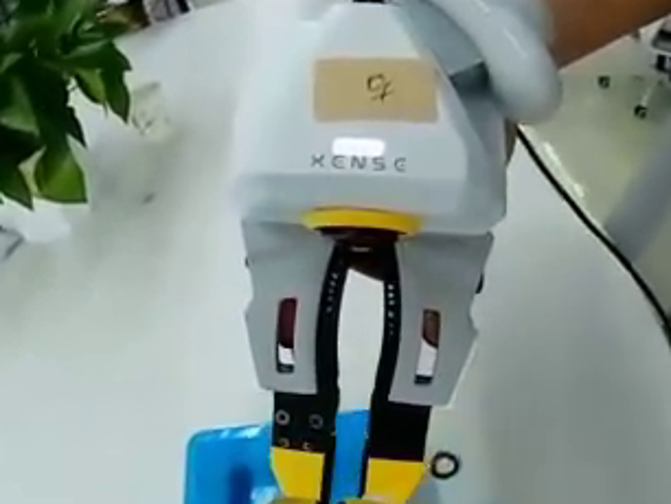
Which would the camera see as farther away: the point at (615, 178) or the point at (88, 294)?
The point at (615, 178).
What's the z-distance of the point at (80, 156) from the camera?
About 44.7 cm.
is the camera less than 18 cm away from the point at (516, 290)
Write 1 for yes and 0 for no.
0
Please report the distance between the lens and the point at (137, 485).
About 28.7 cm.
what depth is the point at (229, 334) at
About 37.5 cm.
From where this photo was taken, how far away is the point at (185, 169)?
About 58.5 cm.
